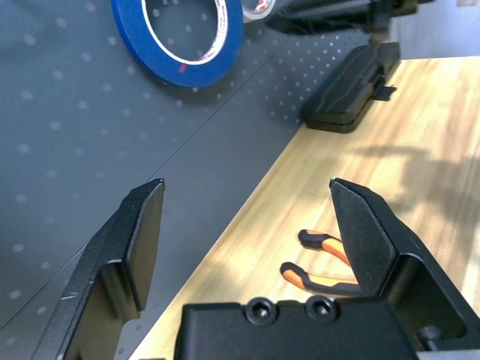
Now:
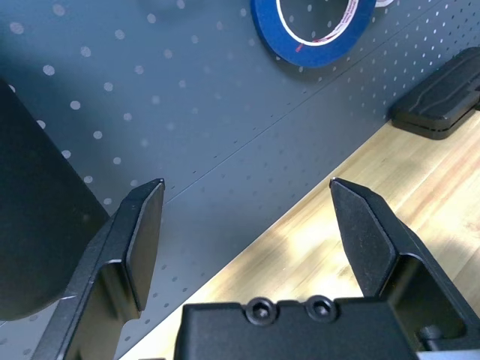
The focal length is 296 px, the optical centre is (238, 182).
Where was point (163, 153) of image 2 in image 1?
[50, 205]
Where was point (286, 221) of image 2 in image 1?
[221, 244]
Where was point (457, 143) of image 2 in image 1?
[365, 133]
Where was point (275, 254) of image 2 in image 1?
[215, 282]
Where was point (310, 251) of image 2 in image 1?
[249, 270]
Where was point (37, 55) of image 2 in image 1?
out of view
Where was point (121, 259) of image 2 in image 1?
on the gripper
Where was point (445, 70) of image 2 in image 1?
[341, 69]
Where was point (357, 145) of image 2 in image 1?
[277, 153]
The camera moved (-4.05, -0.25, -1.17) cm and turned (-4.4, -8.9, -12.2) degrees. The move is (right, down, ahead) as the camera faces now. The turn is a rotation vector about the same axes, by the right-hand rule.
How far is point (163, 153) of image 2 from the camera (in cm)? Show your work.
Same point in image 1: (50, 205)
Lens distortion: small
Corrected for the turn = (50, 205) rotated by (4.4, 8.9, 12.2) degrees = (110, 149)
Parallax in x = 110 - 163 = -53 px
Pixels from centre = 110 - 238 = -128 px
Depth = (focal length × move right - pixels from centre × move ahead) / parallax = (296 × (-4.05) - (-128) × (-1.17)) / (-53) = (-1198.8 - 149.76) / (-53) = -1348.56 / (-53) = 25.4 cm
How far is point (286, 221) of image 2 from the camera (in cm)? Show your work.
Same point in image 1: (221, 244)
Lens distortion: small
Corrected for the turn = (221, 244) rotated by (4.4, 8.9, 12.2) degrees = (256, 221)
Parallax in x = 256 - 286 = -30 px
Pixels from centre = 256 - 238 = 18 px
Depth = (focal length × move right - pixels from centre × move ahead) / parallax = (296 × (-4.05) - 18 × (-1.17)) / (-30) = (-1198.8 - (-21.06)) / (-30) = -1177.74 / (-30) = 39.3 cm
